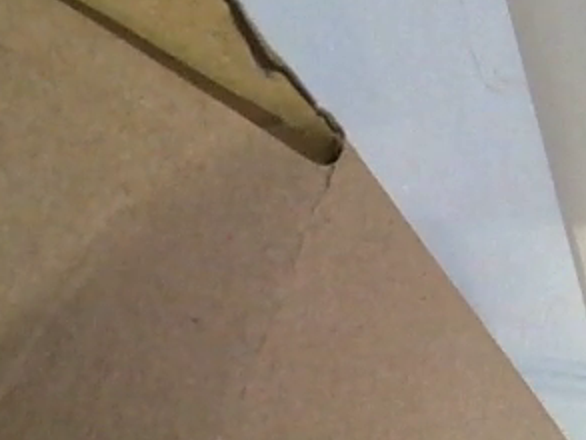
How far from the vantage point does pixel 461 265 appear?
0.525m

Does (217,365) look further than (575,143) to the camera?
No

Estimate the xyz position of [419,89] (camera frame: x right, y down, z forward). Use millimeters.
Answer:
(68, -71, 462)

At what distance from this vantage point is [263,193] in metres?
0.076

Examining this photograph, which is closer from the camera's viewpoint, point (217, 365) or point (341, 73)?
point (217, 365)

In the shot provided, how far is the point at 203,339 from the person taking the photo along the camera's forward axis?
0.237 ft

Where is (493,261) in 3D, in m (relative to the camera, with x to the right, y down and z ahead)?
(0.137, 0.030, 0.572)

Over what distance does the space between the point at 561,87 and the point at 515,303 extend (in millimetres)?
163

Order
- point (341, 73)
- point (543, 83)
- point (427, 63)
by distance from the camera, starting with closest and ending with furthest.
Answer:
point (341, 73)
point (427, 63)
point (543, 83)

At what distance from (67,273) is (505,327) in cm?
56.8

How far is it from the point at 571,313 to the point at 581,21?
277 mm

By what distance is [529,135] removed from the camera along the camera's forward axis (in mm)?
622

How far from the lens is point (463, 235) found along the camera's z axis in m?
0.525

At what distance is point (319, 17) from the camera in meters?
0.371

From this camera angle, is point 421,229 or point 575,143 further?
point 575,143

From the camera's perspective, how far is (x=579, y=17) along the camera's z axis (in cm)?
58.1

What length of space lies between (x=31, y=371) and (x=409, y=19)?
411 mm

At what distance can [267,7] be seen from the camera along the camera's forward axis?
33.8 centimetres

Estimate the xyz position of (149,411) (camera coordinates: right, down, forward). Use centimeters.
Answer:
(-1.3, 1.7, 6.8)

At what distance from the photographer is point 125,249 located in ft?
0.221

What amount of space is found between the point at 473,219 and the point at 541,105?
15.9cm

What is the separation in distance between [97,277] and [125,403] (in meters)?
0.011

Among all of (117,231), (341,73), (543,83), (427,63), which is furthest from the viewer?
(543,83)
